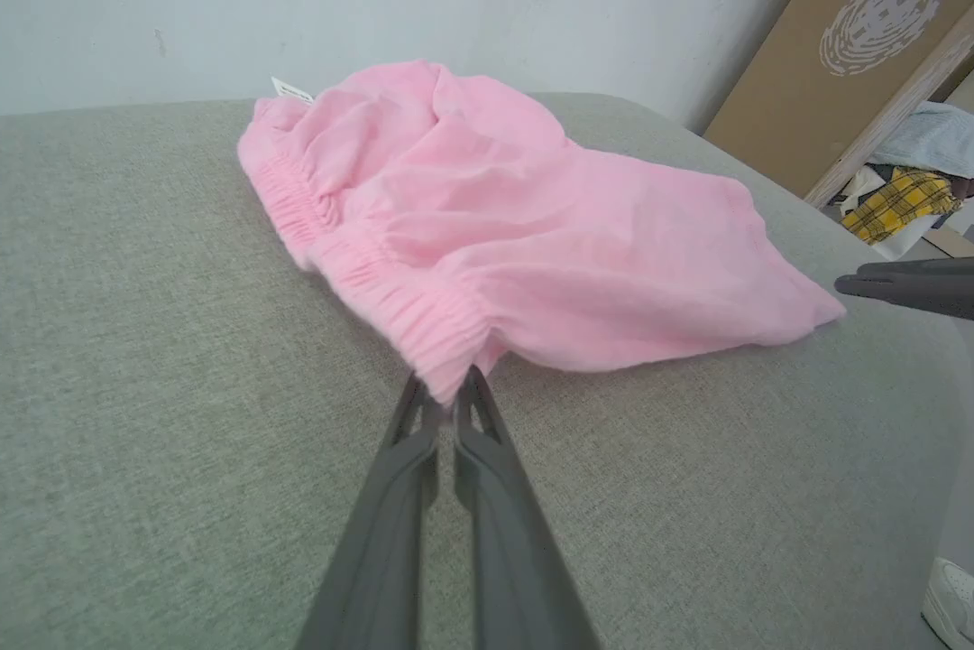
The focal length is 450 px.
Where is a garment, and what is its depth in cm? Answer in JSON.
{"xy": [934, 143], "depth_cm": 87.1}
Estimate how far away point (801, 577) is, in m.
0.158
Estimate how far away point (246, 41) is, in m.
0.401
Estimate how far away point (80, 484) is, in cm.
11.2
